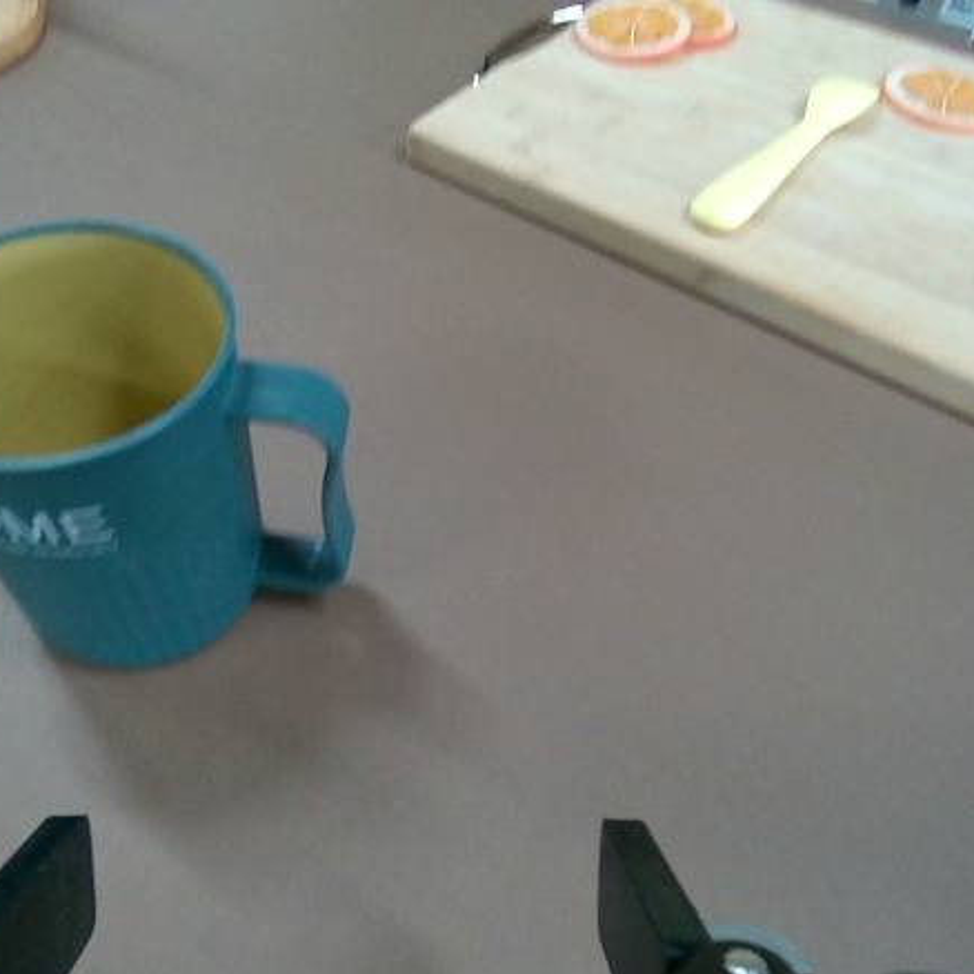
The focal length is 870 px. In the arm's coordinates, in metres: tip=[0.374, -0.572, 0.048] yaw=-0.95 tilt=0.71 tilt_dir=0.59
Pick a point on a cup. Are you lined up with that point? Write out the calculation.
Cup: pixel (83, 468)
Going straight down, the gripper lands at: (355, 933)
Error right in the image ≈ -0.055 m
Error up in the image ≈ 0.071 m
Image right, in the arm's axes = (cos(yaw), sin(yaw)) = (cos(-0.95), sin(-0.95)) = (0.582, -0.813)
Image up, in the arm's axes = (-sin(yaw), cos(yaw)) = (0.813, 0.582)
Move = error right × image right + error up × image up = -0.055 × (0.582, -0.813) + 0.071 × (0.813, 0.582) = (0.026, 0.086) m
Target = tip + move = (0.374, -0.572) + (0.026, 0.086) = (0.400, -0.486) m
Length of the move = √(0.026² + 0.086²) = 0.090 m
Lined up (within 0.02 m)? 0.090 ≥ 0.02, so no
